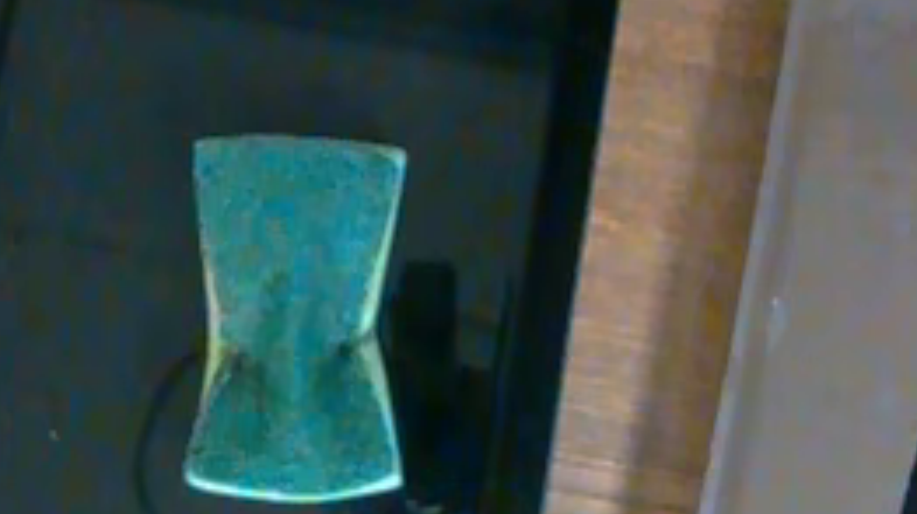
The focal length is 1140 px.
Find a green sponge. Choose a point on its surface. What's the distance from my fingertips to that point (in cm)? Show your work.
Where the fingertips would meet: pixel (340, 494), depth ~ 9.5 cm
Green sponge: pixel (292, 442), depth ~ 28.4 cm
Ahead = object depth - fingertip depth = 28.4 - 9.5 = 18.9 cm
Right of the fingertips ~ -1.4 cm
Down from the fingertips ~ 5.4 cm
Straight-line distance = sqrt(ahead**2 + right**2 + down**2) = sqrt(18.9**2 + (-1.4)**2 + 5.4**2) = 19.7 cm
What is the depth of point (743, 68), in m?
0.327
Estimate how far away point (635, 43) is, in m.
0.330
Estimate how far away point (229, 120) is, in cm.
33.0
